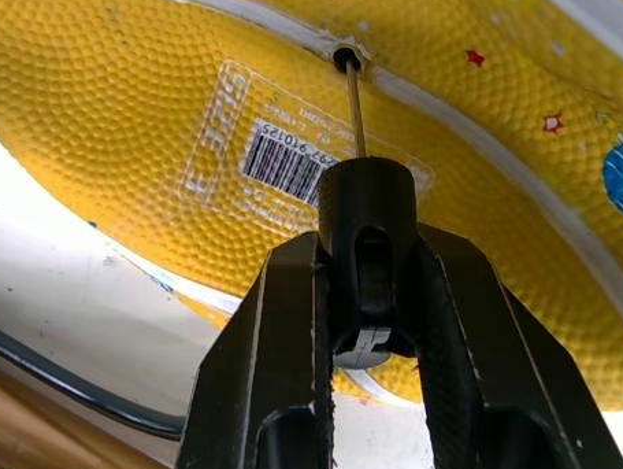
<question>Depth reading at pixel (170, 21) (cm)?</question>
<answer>The camera sees pixel (170, 21) at a depth of 10.9 cm.</answer>
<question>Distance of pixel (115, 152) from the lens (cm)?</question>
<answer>Along the camera's viewing axis, pixel (115, 152) is 11.4 cm out.</answer>
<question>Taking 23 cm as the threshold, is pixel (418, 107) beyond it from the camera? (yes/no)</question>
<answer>No.</answer>
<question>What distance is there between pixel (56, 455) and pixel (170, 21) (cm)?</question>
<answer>The actual distance between pixel (56, 455) and pixel (170, 21) is close to 16.6 cm.</answer>
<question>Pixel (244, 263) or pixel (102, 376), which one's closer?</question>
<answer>Looking at pixel (102, 376) and pixel (244, 263), what sits nearer the lens is pixel (244, 263).</answer>
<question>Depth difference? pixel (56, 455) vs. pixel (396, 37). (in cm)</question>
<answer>Seen from the camera, pixel (56, 455) lies further off than pixel (396, 37) by about 9.8 cm.</answer>
